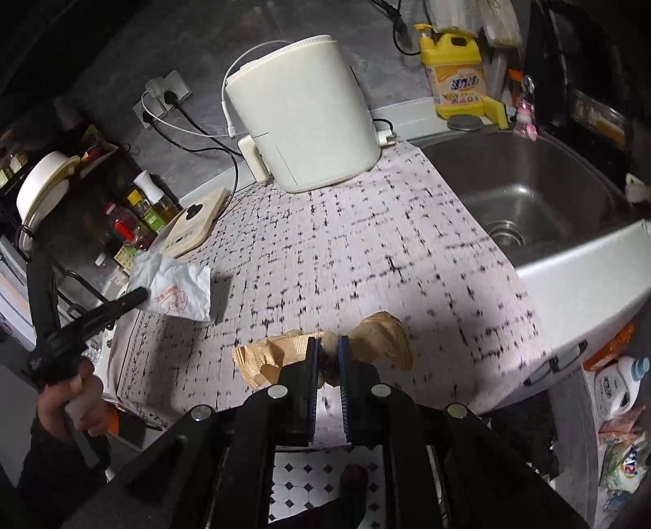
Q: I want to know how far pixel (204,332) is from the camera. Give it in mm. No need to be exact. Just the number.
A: 318
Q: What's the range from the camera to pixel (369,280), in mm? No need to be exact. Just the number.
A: 265
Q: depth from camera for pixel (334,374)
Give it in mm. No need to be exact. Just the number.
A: 123
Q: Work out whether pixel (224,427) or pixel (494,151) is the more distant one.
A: pixel (494,151)
